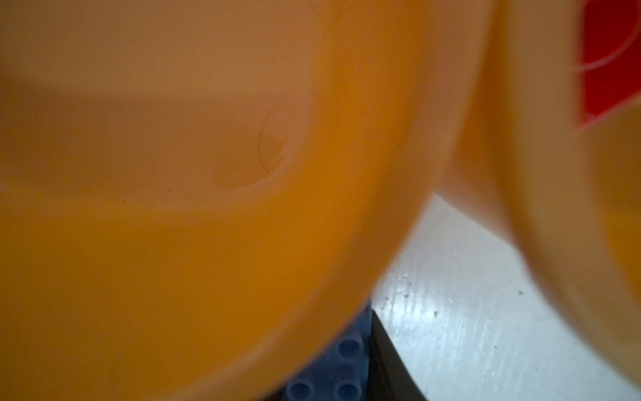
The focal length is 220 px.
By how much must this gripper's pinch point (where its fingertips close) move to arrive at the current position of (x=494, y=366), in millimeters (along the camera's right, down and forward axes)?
(79, 21, 7)

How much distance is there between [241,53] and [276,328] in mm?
82

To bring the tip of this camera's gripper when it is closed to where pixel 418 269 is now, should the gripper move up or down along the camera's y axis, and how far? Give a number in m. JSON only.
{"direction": "up", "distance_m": 0.023}

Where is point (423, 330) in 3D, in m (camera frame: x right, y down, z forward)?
(0.044, 0.054, 0.098)

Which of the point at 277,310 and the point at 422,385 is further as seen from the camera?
the point at 422,385

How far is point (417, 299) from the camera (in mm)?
95

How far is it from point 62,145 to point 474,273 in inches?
6.54

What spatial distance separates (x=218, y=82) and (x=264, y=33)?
0.022m

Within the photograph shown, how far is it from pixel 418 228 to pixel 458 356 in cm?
6.1

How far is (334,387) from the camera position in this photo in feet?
0.238

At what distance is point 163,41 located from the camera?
7.6 centimetres

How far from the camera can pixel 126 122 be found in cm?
8.1

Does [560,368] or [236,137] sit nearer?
[236,137]

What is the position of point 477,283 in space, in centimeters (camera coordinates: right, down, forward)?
(6.5, 3.4, 9.4)

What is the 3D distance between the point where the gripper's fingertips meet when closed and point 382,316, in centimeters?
2.7

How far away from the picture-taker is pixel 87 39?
76 millimetres

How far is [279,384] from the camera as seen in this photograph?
0.202 feet

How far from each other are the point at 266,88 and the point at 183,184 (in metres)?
0.046

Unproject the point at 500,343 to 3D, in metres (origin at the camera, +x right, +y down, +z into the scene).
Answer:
(0.079, 0.060, 0.099)

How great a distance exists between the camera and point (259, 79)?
0.077 m

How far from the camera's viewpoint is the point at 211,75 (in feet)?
0.253

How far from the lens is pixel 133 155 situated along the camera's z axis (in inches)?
3.27

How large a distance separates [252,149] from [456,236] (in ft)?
0.281

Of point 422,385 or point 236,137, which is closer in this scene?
point 236,137

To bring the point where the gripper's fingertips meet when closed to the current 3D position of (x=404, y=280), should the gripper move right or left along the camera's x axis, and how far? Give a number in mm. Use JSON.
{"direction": "right", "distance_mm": 35}
